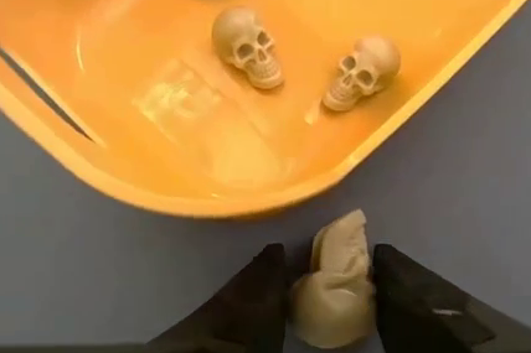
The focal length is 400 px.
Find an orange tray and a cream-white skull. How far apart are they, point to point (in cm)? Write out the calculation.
Orange tray: at (84, 51), depth ≈ 11.2 cm
Cream-white skull: at (241, 39), depth ≈ 10.8 cm
Gap in the image plane ≈ 4.4 cm
Depth gap = 11.2 − 10.8 = 0.4 cm
Straight-line distance = √(gap in the image plane² + depth gap²) = √(4.4² + 0.4²) = 4.4 cm
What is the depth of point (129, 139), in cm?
10.4
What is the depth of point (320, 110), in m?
0.11
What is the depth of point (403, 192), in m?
0.11
